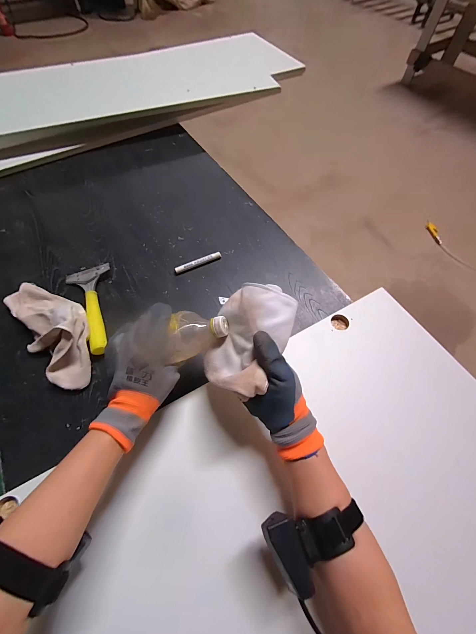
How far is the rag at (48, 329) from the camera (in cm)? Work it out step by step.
Edges: (27, 283), (81, 389)
True size across the view: about 22.0 cm
Size in pixels = sqrt((81 - 27)^2 + (389 - 283)^2) = 119 px
Focal length: about 260 px
Distance from the camera = focal length * true size / size in pixels = 260 * 22.0 / 119 = 48.1 cm
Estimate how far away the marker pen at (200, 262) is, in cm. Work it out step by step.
Edges: (174, 272), (221, 254)
True size across the view: about 11.4 cm
Size in pixels = sqrt((221 - 174)^2 + (272 - 254)^2) = 50 px
Distance from the camera = focal length * true size / size in pixels = 260 * 11.4 / 50 = 59.3 cm
